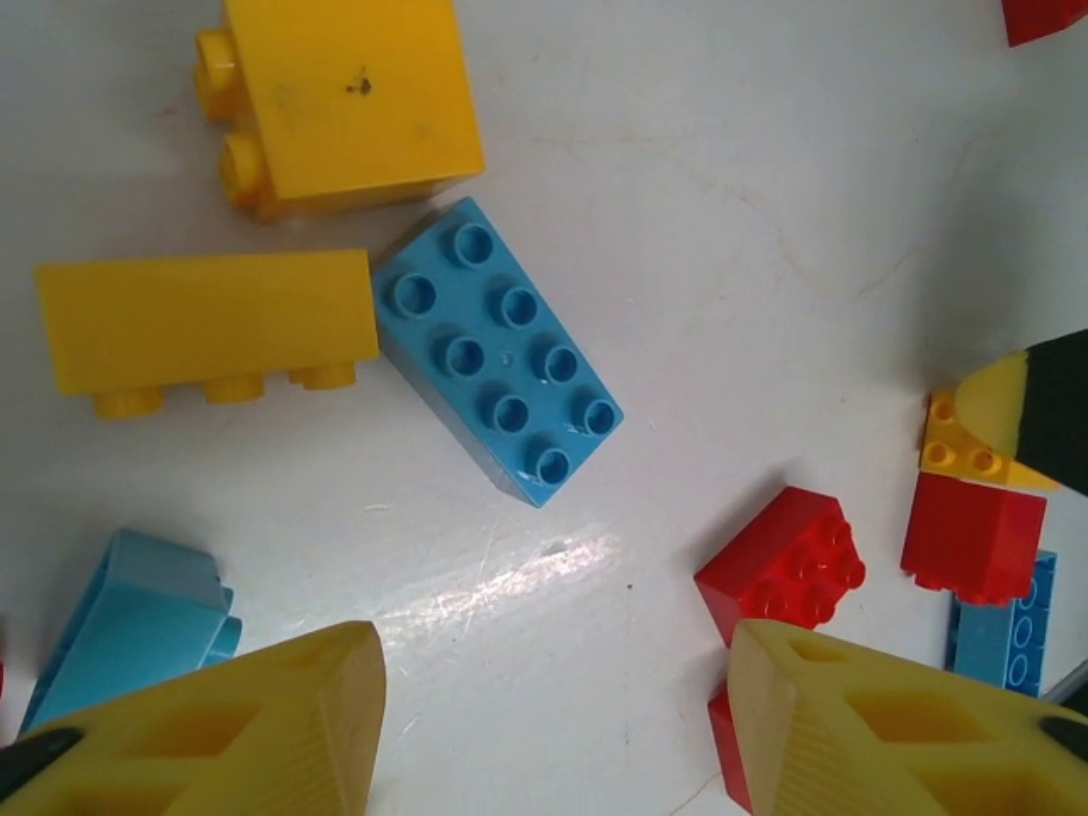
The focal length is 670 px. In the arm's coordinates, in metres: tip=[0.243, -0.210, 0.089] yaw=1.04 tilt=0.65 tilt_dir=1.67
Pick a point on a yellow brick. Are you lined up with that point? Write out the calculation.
Yellow brick: at (342, 94)
Going straight down, the gripper lands at: (393, 536)
Error right in the image ~ -0.017 m
Error up in the image ~ 0.085 m
Image right, in the arm's axes = (cos(yaw), sin(yaw)) = (cos(1.04), sin(1.04)) = (0.506, 0.862)
Image up, in the arm's axes = (-sin(yaw), cos(yaw)) = (-0.862, 0.506)
Move = error right * image right + error up * image up = -0.017 * (0.506, 0.862) + 0.085 * (-0.862, 0.506) = (-0.082, 0.028) m
Goal = tip + move = (0.243, -0.210) + (-0.082, 0.028) = (0.161, -0.182) m
Length of the move = sqrt((-0.082)**2 + 0.028**2) = 0.087 m
Lined up (within 0.02 m)? 0.087 >= 0.02, so no
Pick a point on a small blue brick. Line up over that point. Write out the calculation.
Small blue brick: at (470, 332)
Going straight down, the gripper lands at: (393, 536)
Error right in the image ~ 0.011 m
Error up in the image ~ 0.046 m
Image right, in the arm's axes = (cos(yaw), sin(yaw)) = (cos(1.04), sin(1.04)) = (0.506, 0.862)
Image up, in the arm's axes = (-sin(yaw), cos(yaw)) = (-0.862, 0.506)
Move = error right * image right + error up * image up = 0.011 * (0.506, 0.862) + 0.046 * (-0.862, 0.506) = (-0.034, 0.033) m
Goal = tip + move = (0.243, -0.210) + (-0.034, 0.033) = (0.209, -0.177) m
Length of the move = sqrt((-0.034)**2 + 0.033**2) = 0.047 m
Lined up before the move (within 0.02 m)? 0.047 >= 0.02, so no
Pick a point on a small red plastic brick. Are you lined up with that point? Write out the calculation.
Small red plastic brick: at (791, 565)
Going straight down, the gripper lands at: (393, 536)
Error right in the image ~ 0.113 m
Error up in the image ~ -0.023 m
Image right, in the arm's axes = (cos(yaw), sin(yaw)) = (cos(1.04), sin(1.04)) = (0.506, 0.862)
Image up, in the arm's axes = (-sin(yaw), cos(yaw)) = (-0.862, 0.506)
Move = error right * image right + error up * image up = 0.113 * (0.506, 0.862) + (-0.023) * (-0.862, 0.506) = (0.077, 0.086) m
Goal = tip + move = (0.243, -0.210) + (0.077, 0.086) = (0.320, -0.124) m
Length of the move = sqrt(0.077**2 + 0.086**2) = 0.115 m
Lined up (within 0.02 m)? 0.115 >= 0.02, so no
